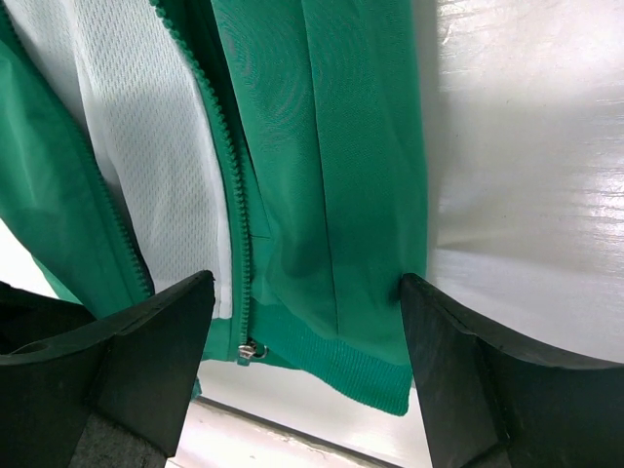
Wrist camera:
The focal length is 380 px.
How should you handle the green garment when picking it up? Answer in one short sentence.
Grip a fold of the fabric gently and lift slowly so the zip doesn't snag.

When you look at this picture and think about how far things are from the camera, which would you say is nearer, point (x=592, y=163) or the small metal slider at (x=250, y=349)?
point (x=592, y=163)

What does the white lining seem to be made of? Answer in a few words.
Mesh fabric, probably synthetic

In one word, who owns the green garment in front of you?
Unknown

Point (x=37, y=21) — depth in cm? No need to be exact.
about 19 cm

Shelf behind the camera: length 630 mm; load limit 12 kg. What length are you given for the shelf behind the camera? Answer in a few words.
630 mm

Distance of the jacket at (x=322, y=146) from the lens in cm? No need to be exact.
about 13 cm

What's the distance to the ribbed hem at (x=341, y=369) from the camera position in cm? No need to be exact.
about 19 cm

